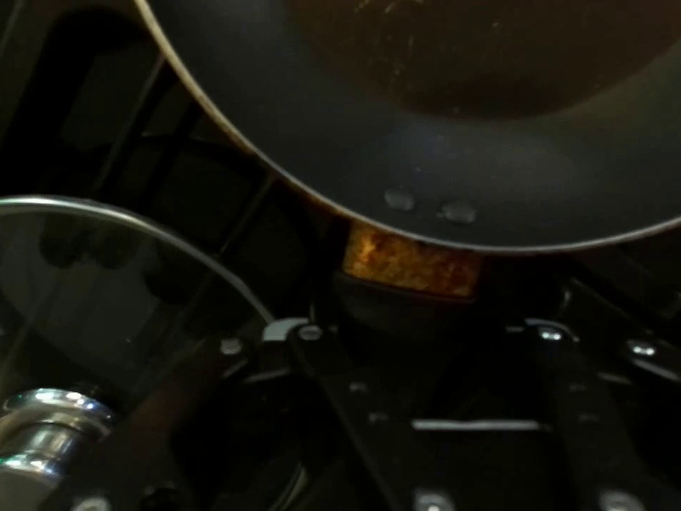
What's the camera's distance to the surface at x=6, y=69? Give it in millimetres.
Estimated at 191 mm.
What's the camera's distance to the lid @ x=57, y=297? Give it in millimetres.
Estimated at 195 mm.
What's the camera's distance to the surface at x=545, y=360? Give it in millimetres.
Estimated at 116 mm.
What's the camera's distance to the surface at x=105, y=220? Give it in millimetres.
Estimated at 175 mm.
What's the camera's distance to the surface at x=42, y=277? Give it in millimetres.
Estimated at 191 mm.
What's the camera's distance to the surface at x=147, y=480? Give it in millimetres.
Estimated at 80 mm.
